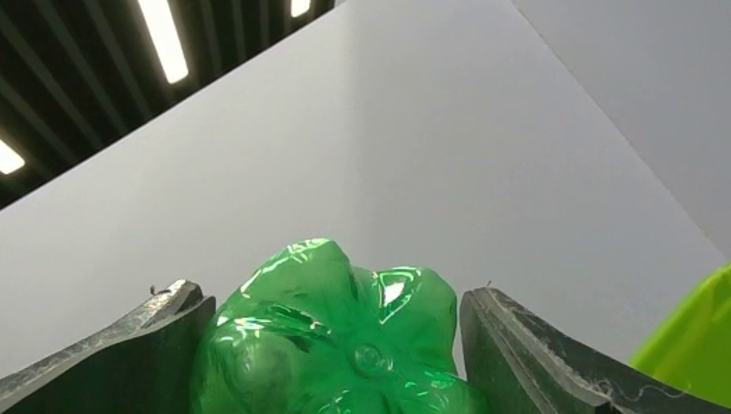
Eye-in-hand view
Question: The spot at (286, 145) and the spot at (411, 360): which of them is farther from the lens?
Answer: the spot at (286, 145)

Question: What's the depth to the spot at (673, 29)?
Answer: 30.8 inches

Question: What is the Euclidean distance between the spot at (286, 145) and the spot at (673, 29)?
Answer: 21.2 inches

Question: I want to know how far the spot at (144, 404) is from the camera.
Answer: 3.8 inches

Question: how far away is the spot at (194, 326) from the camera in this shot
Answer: 4.9 inches

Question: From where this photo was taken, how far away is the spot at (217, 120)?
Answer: 35.2 inches

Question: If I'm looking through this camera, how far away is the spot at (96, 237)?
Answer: 32.6 inches

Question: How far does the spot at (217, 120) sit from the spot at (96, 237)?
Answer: 9.4 inches

